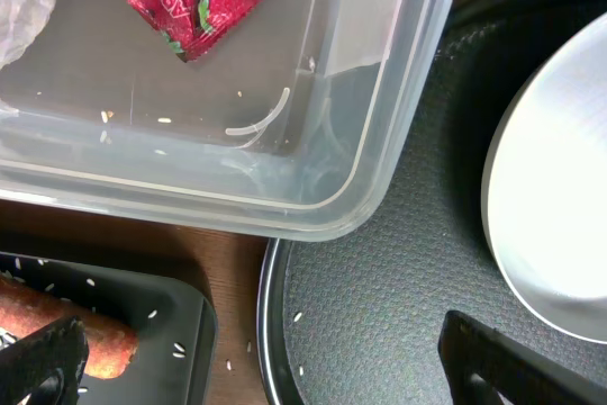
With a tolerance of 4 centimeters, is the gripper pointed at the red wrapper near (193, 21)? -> No.
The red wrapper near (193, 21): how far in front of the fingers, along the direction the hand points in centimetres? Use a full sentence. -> Along where the gripper points, the separation between its tips and the red wrapper near (193, 21) is 11.4 centimeters.
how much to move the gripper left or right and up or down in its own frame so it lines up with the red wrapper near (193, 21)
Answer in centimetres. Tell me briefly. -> Shift 3.2 centimeters left and 7.3 centimeters up.
